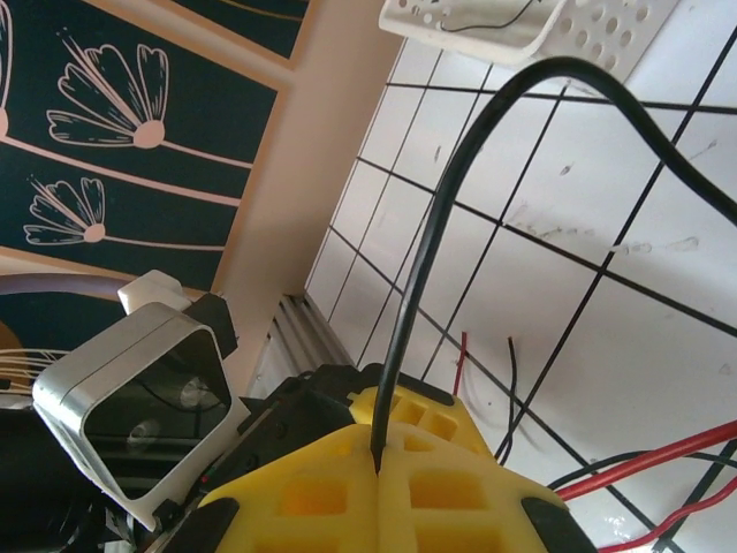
Query: distance from camera to point [100, 182], in cm? Leave out the unit.
Result: 57.4
Query: Tell me how far into the scene point [511, 62] sits, measured from the camera. Use cm. Leave out the unit.
Result: 26.3
Query: Depth order question: does point [267, 370] come after point [149, 216] going away from the camera?
Result: yep
Query: what is distance between point [100, 182] and point [97, 519]
Use cm. Leave out the unit.
Result: 50.1
Query: Which sits further from the lens, point [592, 17] or point [97, 519]?
Result: point [592, 17]
Query: how far away is point [47, 86] from the camera in this shot
Use cm. Leave out the unit.
Result: 51.7
Query: Could you tell me how far apart point [149, 216] and point [47, 86] really are, in cm? Leave out the unit.
Result: 18.0
